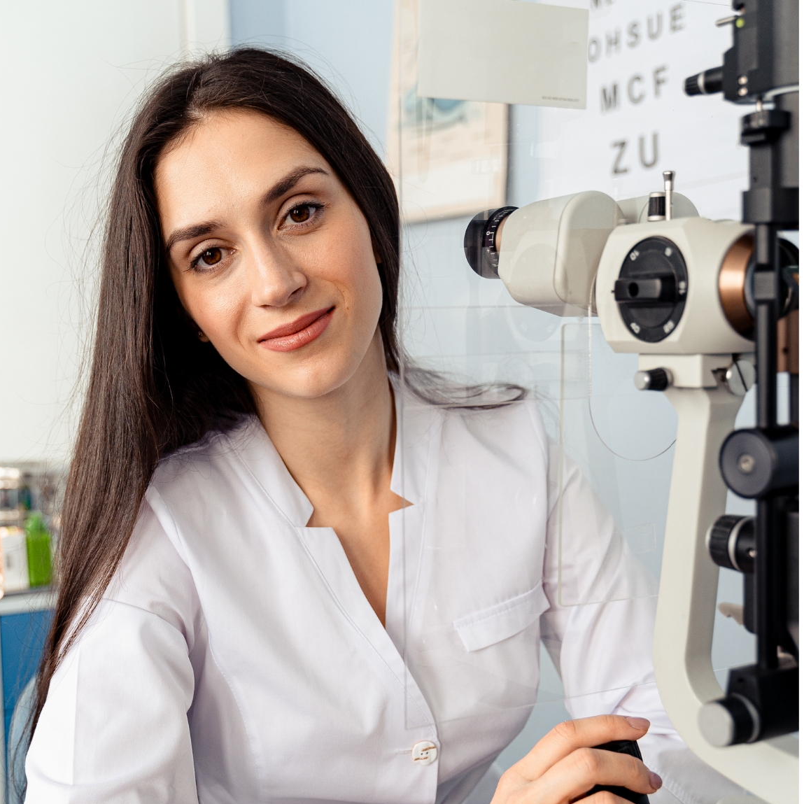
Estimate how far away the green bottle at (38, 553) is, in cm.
224.8
